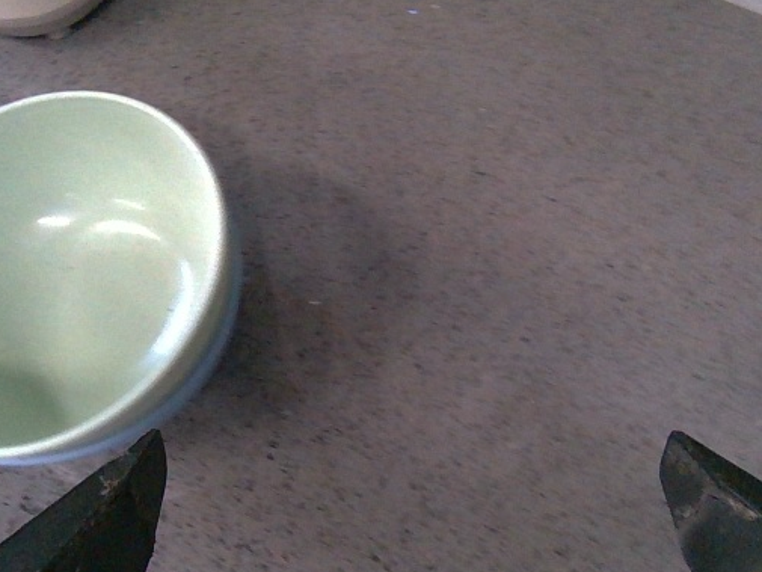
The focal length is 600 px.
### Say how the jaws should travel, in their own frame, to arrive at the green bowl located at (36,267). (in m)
left 0.147, then down 0.044, then forward 0.160

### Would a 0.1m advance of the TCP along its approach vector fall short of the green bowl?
Yes.

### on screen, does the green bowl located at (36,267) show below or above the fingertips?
Above.

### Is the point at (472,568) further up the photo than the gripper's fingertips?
No.

